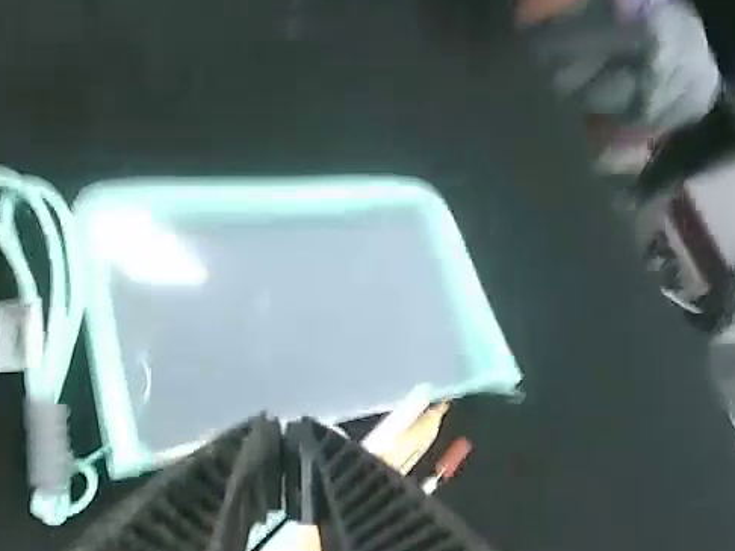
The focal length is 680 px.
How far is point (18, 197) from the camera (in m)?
0.315
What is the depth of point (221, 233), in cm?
36.1
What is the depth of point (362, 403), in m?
0.380
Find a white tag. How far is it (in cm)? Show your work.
Position in the image: (17, 350)
Edge pixels: (18, 300), (18, 370)
Size in pixels = 370 − 300 = 70 px
True size ≈ 3.1 cm
Depth = focal length × true size ÷ size in pixels = 680 × 3.1 ÷ 70 = 30.1 cm
